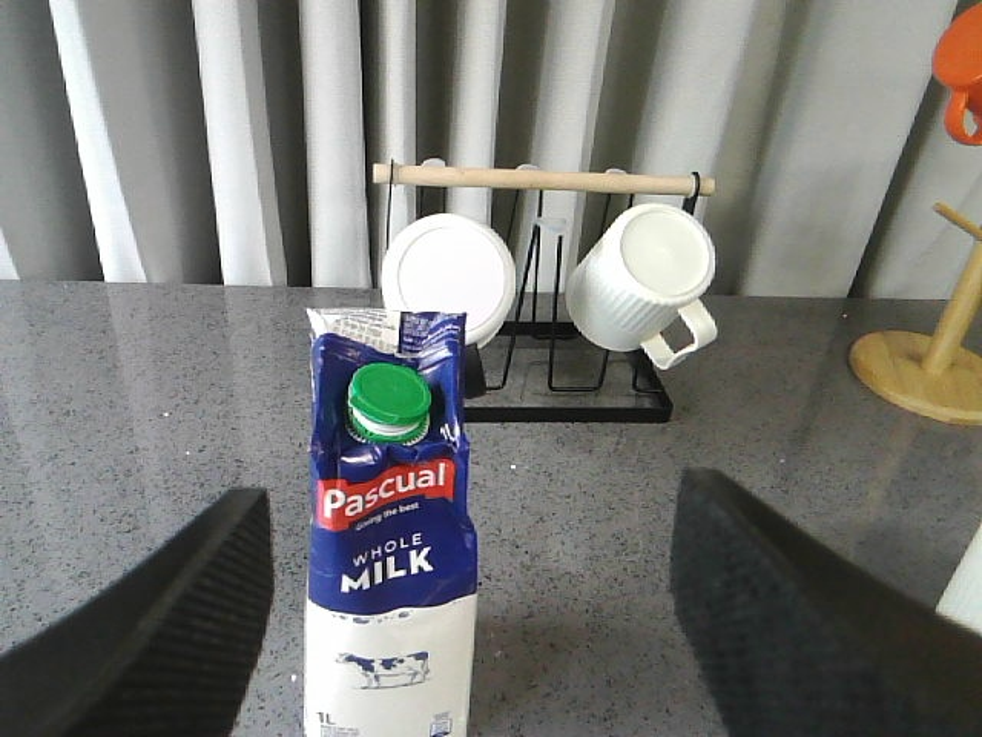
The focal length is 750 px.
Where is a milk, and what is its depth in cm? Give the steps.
Pixel: (392, 532)
Endpoints: (311, 521), (471, 523)
Apparent size = sqrt((471 - 311)**2 + (523 - 521)**2) = 160 px
Real size ~ 6.0 cm
Distance = focal length * real size / apparent size = 750 * 6.0 / 160 = 28.1 cm
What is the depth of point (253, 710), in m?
0.37
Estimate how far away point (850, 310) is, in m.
0.77
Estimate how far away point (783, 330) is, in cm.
73.1
